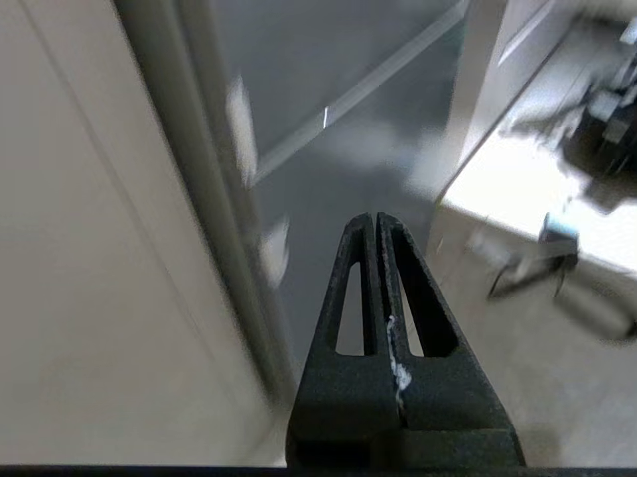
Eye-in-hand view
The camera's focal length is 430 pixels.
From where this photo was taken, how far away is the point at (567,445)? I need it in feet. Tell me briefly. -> Somewhere near 3.1 ft.
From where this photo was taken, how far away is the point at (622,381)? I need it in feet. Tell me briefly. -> Somewhere near 3.4 ft.
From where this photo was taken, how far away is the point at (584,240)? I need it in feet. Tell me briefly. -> Somewhere near 4.5 ft.
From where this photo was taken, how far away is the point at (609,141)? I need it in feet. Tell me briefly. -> Somewhere near 4.8 ft.
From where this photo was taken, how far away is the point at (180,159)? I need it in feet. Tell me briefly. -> Somewhere near 1.5 ft.
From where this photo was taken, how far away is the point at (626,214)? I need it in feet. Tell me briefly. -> Somewhere near 4.8 ft.
